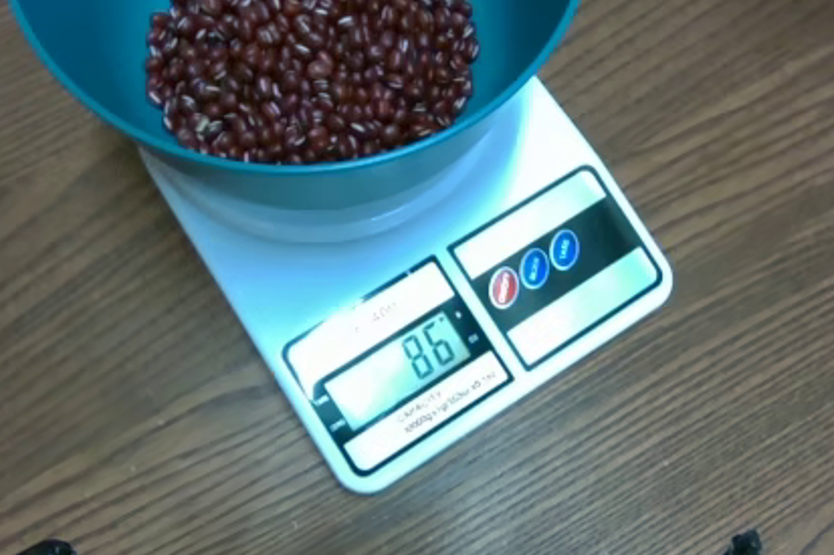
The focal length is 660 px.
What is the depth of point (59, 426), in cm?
24.8
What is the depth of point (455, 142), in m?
0.182
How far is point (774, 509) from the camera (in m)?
0.250
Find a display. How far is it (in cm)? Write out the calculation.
Position in the image: (425, 354)
Edges: (339, 407), (457, 333)
Size in pixels = sqrt((457 - 339)**2 + (407 - 333)**2) = 139 px
True size ~ 5.1 cm
Distance from the camera = focal length * true size / size in pixels = 660 * 5.1 / 139 = 24.2 cm
